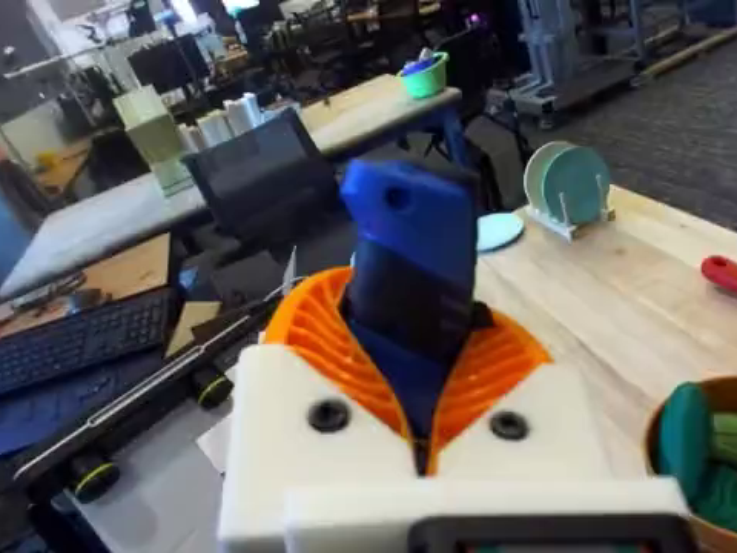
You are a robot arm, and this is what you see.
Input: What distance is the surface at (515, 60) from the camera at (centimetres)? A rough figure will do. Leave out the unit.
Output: 426
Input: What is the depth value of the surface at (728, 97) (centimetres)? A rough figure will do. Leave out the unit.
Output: 317
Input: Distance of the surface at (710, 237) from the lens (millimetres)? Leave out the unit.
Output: 710
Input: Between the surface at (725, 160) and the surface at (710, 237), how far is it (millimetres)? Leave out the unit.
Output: 2328
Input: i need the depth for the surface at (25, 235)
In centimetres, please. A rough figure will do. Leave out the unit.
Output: 289
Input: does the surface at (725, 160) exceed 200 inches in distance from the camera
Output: No
